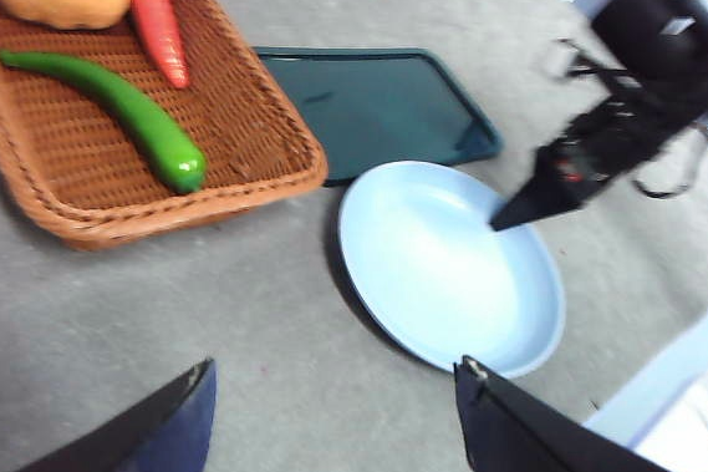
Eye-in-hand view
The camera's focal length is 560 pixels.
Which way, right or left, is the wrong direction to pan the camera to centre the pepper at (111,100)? Right
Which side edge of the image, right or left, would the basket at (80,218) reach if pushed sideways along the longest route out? Right
